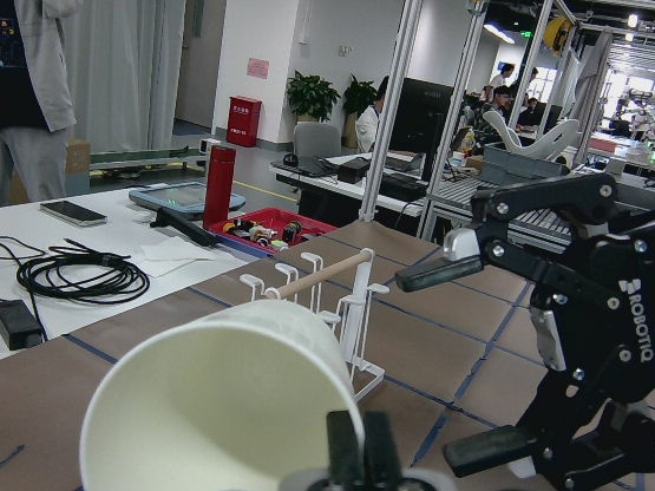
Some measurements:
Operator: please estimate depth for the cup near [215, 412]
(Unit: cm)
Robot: 21.5 centimeters, roughly.
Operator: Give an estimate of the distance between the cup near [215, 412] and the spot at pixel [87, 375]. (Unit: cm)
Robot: Somewhere around 51.8 centimeters.
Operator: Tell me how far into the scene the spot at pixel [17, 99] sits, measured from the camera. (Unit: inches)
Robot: Maybe 67.9 inches.
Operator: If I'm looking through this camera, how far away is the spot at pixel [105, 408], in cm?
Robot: About 17.5 centimeters.
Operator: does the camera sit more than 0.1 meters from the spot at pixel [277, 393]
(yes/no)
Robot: Yes
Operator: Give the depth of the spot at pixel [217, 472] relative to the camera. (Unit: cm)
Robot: Roughly 20.5 centimeters from the viewpoint.
